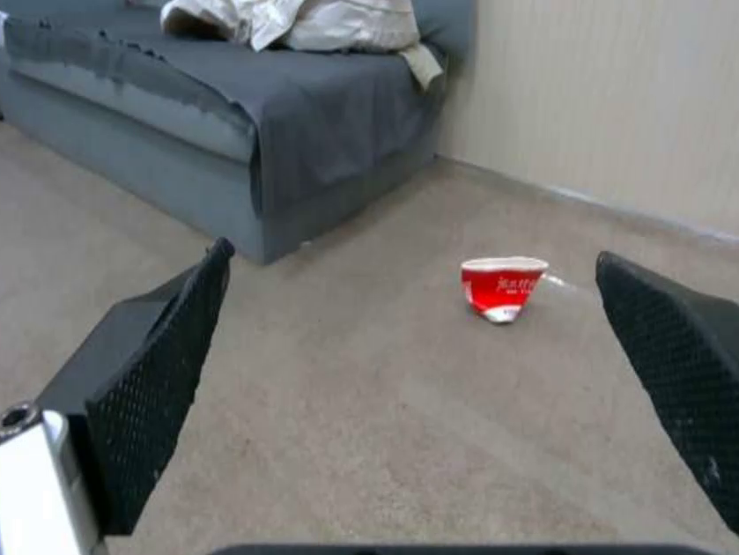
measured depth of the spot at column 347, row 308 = 0.806 meters
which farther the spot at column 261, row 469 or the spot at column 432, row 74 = The spot at column 432, row 74
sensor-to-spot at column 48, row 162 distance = 1.331 meters
